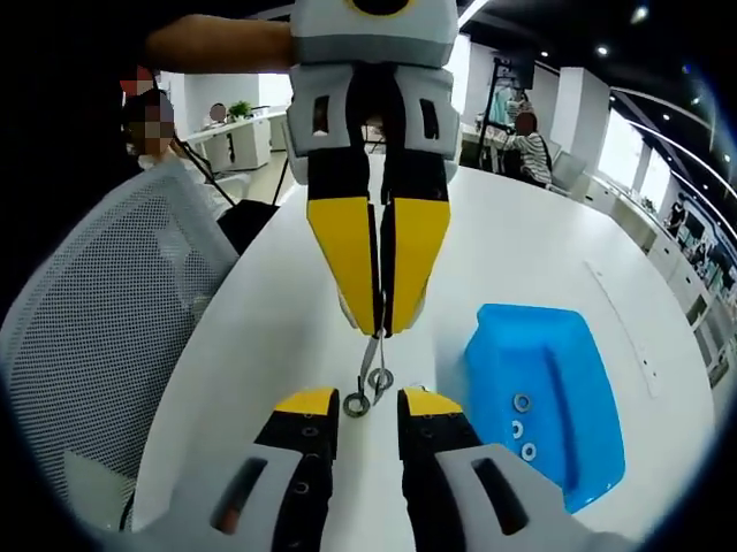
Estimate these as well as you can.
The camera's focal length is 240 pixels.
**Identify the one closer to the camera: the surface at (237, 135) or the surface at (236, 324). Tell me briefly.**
Closer: the surface at (236, 324)

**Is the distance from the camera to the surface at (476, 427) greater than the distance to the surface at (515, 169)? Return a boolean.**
False

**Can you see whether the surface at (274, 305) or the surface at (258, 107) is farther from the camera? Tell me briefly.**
It's the surface at (258, 107).

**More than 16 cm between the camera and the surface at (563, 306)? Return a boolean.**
True

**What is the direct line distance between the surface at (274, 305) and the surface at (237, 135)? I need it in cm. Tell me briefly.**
347 cm or so.

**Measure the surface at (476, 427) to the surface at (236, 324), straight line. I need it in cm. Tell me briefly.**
The distance is about 22 cm.

